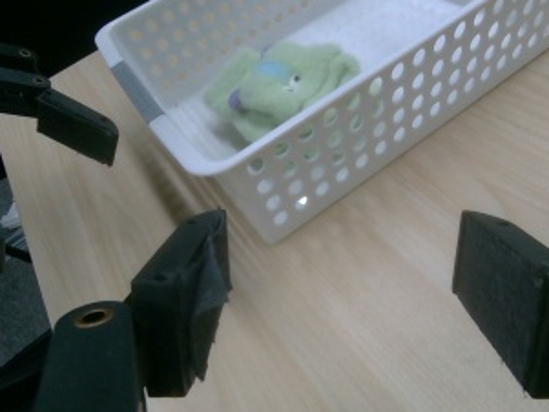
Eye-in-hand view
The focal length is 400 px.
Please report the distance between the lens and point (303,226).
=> 0.248 m
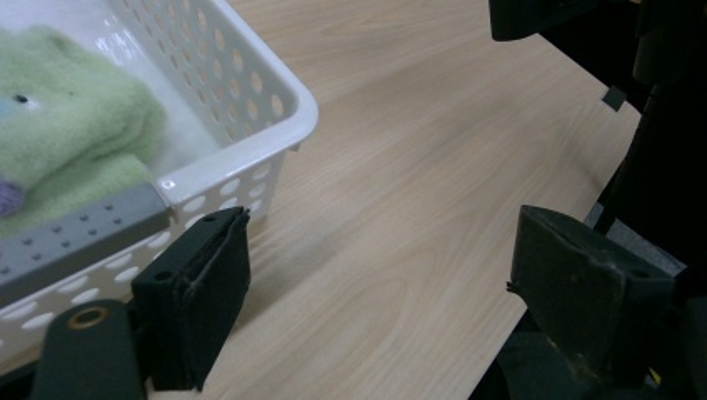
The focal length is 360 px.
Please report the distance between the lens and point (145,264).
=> 0.140 m
